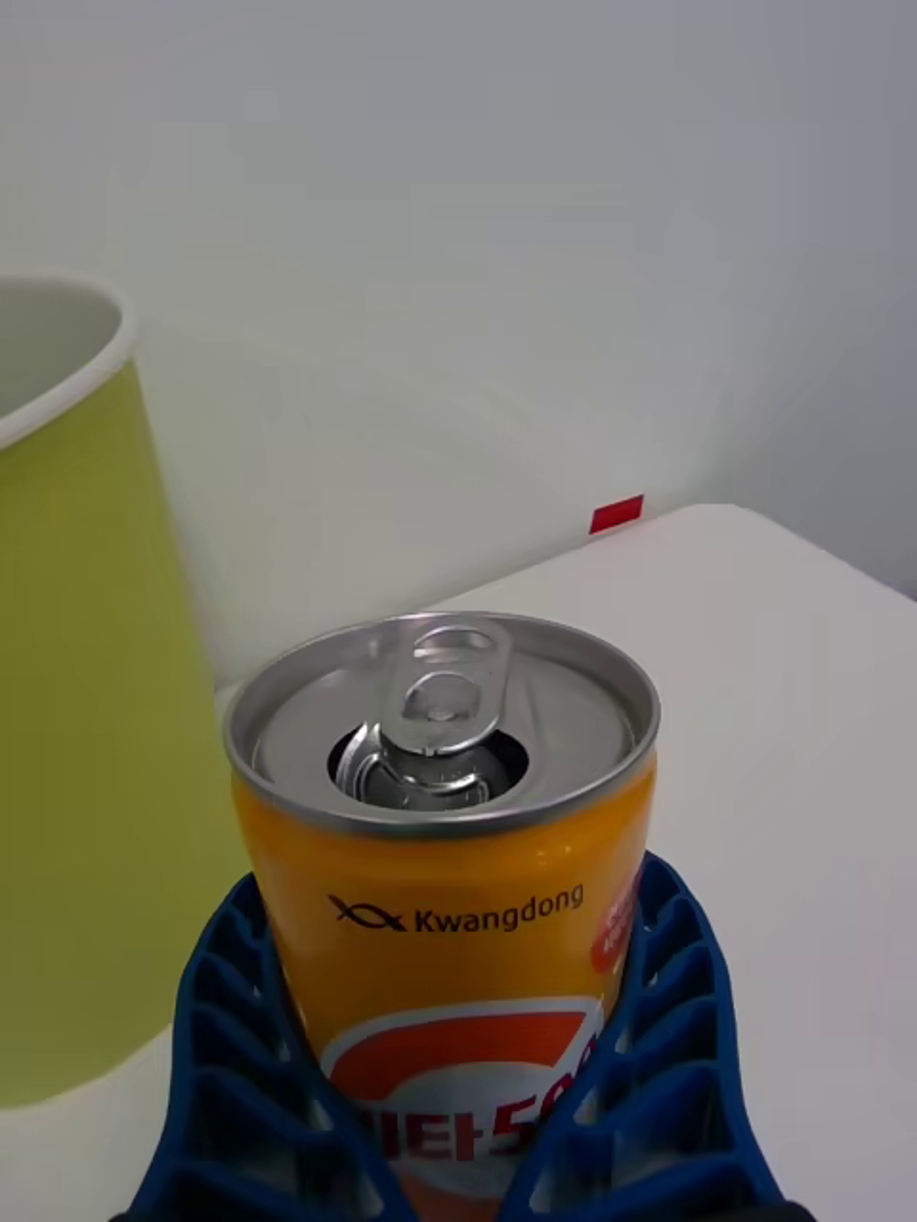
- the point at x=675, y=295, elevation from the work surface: 6 inches
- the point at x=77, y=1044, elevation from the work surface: 1 inch
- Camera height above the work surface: 11 inches
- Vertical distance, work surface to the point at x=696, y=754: 0 inches
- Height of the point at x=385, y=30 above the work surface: 11 inches
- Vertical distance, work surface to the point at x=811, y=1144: 0 inches
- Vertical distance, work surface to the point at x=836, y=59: 10 inches
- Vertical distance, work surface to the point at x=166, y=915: 2 inches
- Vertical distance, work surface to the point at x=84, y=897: 4 inches
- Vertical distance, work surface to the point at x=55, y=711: 6 inches
